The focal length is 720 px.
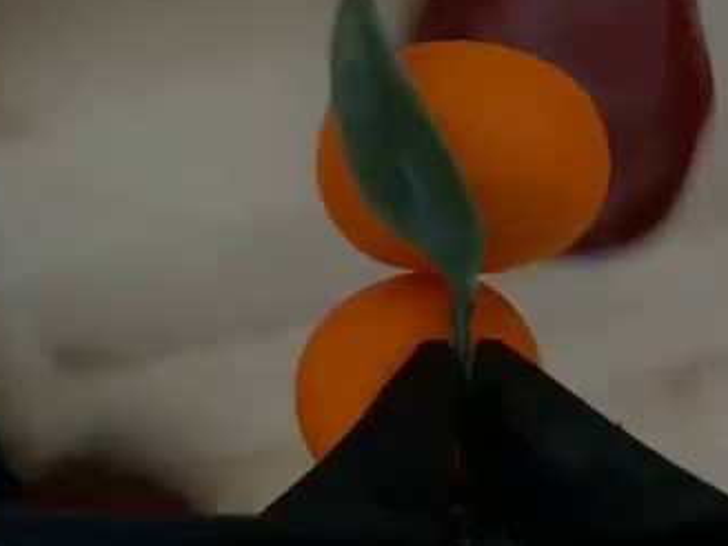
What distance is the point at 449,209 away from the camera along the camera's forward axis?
9.7cm

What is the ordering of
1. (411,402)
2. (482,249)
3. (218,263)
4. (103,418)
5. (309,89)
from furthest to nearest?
(103,418) → (218,263) → (309,89) → (482,249) → (411,402)

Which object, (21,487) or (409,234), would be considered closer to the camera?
(409,234)

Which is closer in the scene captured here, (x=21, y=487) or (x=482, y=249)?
(x=482, y=249)

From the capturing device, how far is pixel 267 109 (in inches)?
9.20

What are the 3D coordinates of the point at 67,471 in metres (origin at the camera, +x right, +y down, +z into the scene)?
(-0.119, 0.080, 0.297)

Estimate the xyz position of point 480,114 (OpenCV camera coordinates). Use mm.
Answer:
(16, -22, 98)

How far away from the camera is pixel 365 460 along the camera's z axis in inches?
2.68

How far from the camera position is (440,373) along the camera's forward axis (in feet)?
0.299

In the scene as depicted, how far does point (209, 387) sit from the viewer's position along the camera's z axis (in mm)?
281

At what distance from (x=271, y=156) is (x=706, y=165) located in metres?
0.140

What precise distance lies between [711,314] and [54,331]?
0.240 metres

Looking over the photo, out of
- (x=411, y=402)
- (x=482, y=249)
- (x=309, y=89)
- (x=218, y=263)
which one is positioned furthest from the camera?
(x=218, y=263)

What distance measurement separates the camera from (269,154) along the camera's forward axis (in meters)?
0.240

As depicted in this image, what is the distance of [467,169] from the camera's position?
3.86 inches

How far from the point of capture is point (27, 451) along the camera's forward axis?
306mm

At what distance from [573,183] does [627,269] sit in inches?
5.74

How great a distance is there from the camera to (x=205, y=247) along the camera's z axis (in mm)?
257

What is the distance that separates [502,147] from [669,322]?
0.172m

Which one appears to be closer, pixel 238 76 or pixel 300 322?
pixel 238 76

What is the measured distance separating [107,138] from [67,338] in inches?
3.28

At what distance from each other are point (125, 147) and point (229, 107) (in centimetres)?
4.0

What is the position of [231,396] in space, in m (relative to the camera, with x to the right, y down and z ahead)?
(-0.050, 0.047, 0.281)
